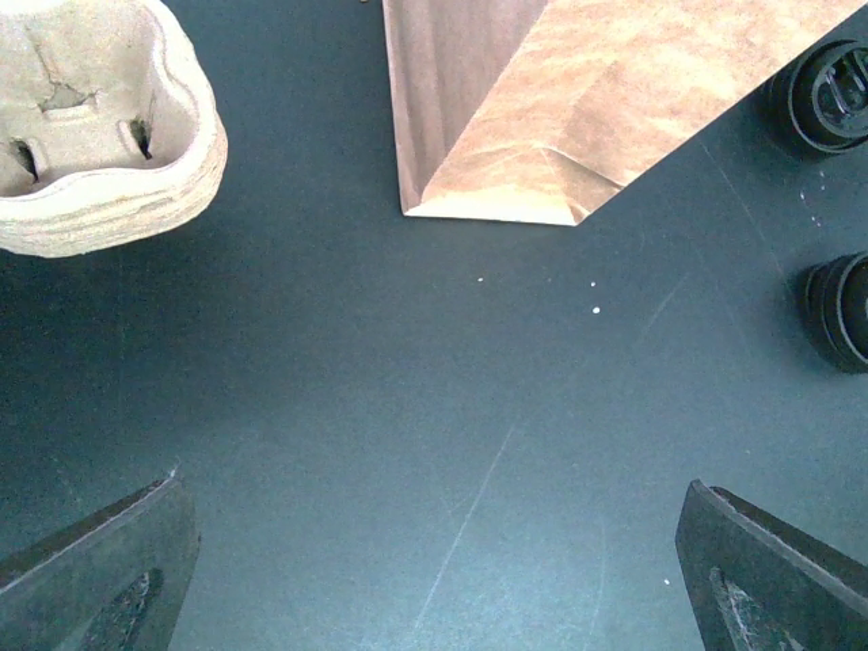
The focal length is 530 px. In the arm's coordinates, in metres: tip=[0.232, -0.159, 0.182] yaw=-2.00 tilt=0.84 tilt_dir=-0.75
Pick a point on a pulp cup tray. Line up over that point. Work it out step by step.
Pulp cup tray: pixel (95, 129)
Where the gripper would land: (318, 512)
Error right in the picture ≈ -0.117 m
Error up in the picture ≈ 0.159 m
Picture right, in the arm's axes = (cos(yaw), sin(yaw)) = (cos(-2.00), sin(-2.00)) = (-0.416, -0.909)
Picture up, in the arm's axes = (-sin(yaw), cos(yaw)) = (0.909, -0.416)
Move = error right × picture right + error up × picture up = -0.117 × (-0.416, -0.909) + 0.159 × (0.909, -0.416) = (0.193, 0.040) m
Target = tip + move = (0.232, -0.159) + (0.193, 0.040) = (0.425, -0.119) m
Length of the move = √(0.193² + 0.040²) = 0.197 m
Already lined up (within 0.02 m)? 0.197 ≥ 0.02, so no
